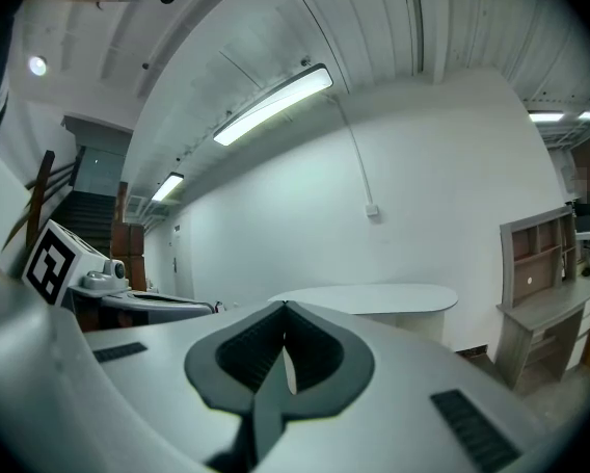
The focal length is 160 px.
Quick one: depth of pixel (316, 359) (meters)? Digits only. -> 0.074
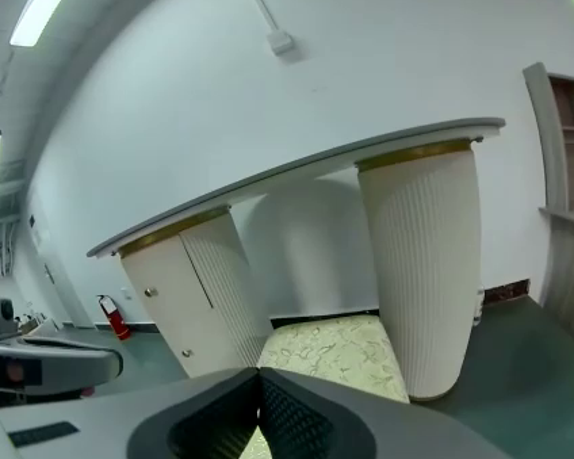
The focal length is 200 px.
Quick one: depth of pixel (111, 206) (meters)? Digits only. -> 1.125
